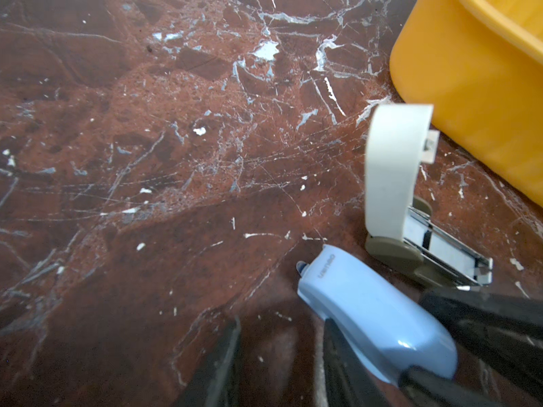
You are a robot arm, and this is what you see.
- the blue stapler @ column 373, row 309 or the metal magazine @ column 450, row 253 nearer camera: The blue stapler
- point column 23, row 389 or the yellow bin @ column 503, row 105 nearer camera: Point column 23, row 389
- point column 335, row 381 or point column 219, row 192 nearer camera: Point column 335, row 381
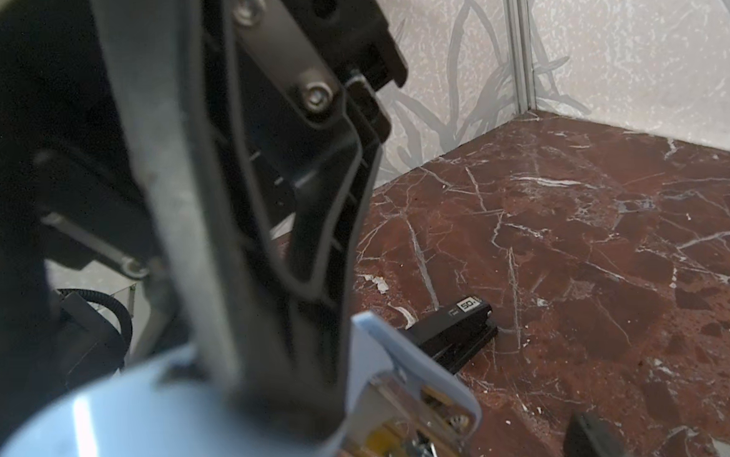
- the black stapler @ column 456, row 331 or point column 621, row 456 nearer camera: Point column 621, row 456
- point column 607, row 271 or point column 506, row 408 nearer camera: Point column 506, row 408
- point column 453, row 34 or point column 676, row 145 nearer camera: Point column 676, row 145
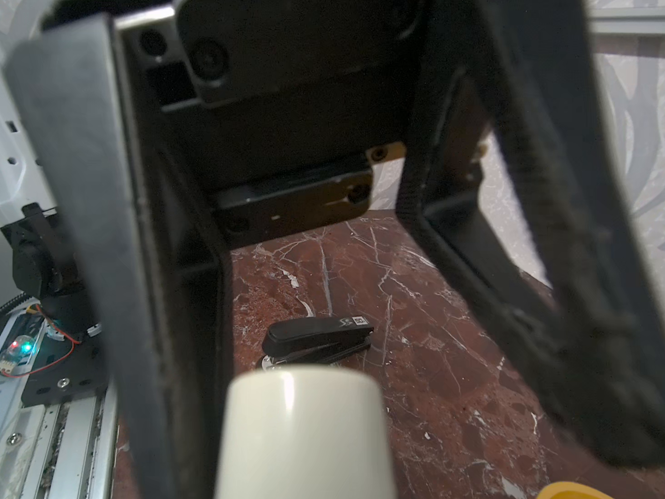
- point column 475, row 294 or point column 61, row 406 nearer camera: Point column 475, row 294
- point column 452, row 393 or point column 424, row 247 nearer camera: Point column 424, row 247
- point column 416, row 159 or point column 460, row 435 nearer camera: Point column 416, row 159
